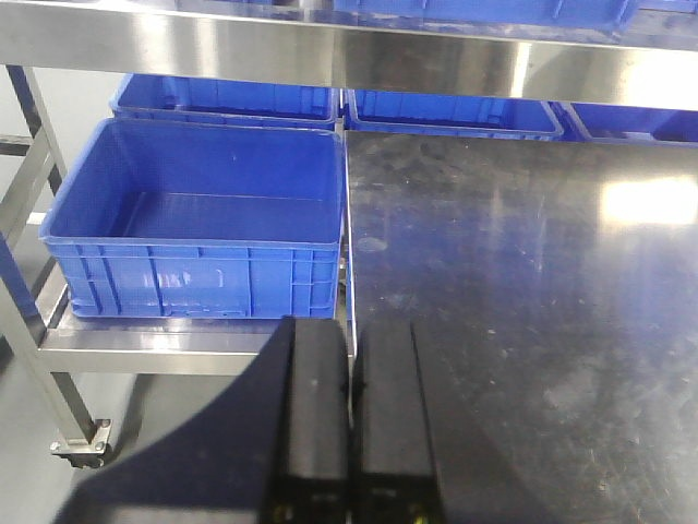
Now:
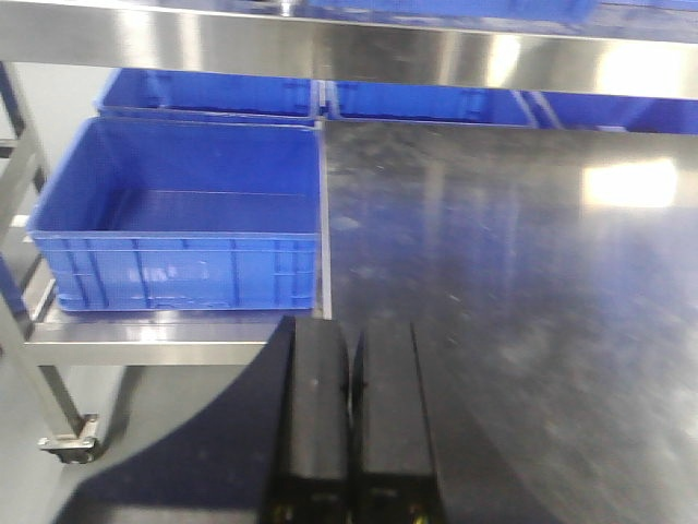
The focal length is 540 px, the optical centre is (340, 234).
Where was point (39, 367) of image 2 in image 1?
[52, 373]
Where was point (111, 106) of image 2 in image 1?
[127, 106]
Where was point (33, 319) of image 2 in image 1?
[46, 324]
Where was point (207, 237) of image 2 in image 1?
[223, 245]
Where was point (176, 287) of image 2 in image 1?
[190, 295]
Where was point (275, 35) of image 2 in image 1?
[294, 41]
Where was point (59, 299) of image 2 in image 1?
[72, 305]
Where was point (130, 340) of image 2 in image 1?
[143, 348]
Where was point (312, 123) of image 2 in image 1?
[331, 127]
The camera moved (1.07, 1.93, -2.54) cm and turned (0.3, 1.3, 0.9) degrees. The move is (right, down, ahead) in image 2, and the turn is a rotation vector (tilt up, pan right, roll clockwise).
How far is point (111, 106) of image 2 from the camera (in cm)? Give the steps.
In image 1: (127, 106)
Lens distortion: small
Corrected for the turn = (127, 106) rotated by (-0.3, -1.3, -0.9) degrees = (111, 111)
Disparity in y = 111 - 106 = 5 px, too small to triangulate
Depth ~ 104.2 cm
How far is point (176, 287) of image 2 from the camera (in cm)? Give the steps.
In image 1: (190, 295)
Lens distortion: small
Corrected for the turn = (190, 295) rotated by (-0.3, -1.3, -0.9) degrees = (178, 301)
Disparity in y = 301 - 287 = 14 px
Pixels from centre = 301 - 234 = 67 px
Depth = (focal length * move down - pixels from centre * move ahead) / disparity = (540 * 1.93 - 67 * (-2.54)) / 14 = (1042.2 - (-170.18)) / 14 = 1212.38 / 14 = 86.6 cm
